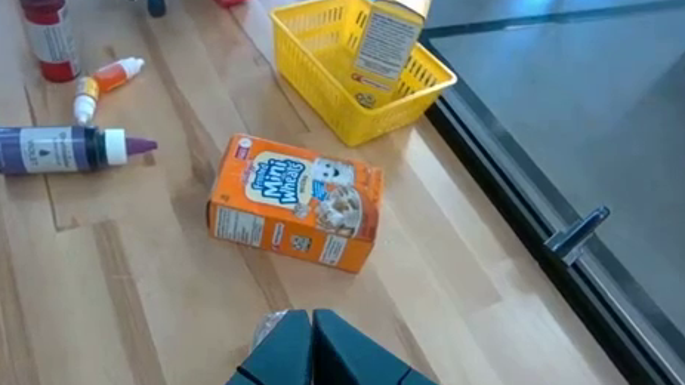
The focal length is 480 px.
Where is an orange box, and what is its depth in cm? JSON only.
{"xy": [295, 205], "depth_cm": 34.6}
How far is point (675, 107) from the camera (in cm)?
213.0
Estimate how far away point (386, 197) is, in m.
0.42
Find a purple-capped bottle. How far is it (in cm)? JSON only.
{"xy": [31, 150], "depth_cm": 35.4}
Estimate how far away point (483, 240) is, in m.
0.41
